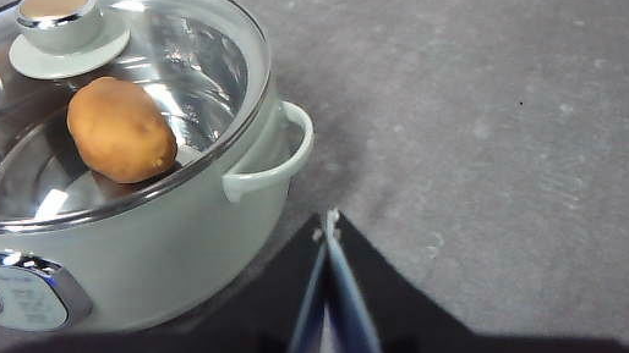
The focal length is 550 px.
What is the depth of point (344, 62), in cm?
57.9
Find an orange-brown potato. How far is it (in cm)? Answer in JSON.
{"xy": [120, 133], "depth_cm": 37.2}
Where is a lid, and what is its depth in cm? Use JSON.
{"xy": [6, 167], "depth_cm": 42.0}
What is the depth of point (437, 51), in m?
0.587
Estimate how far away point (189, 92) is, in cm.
45.0
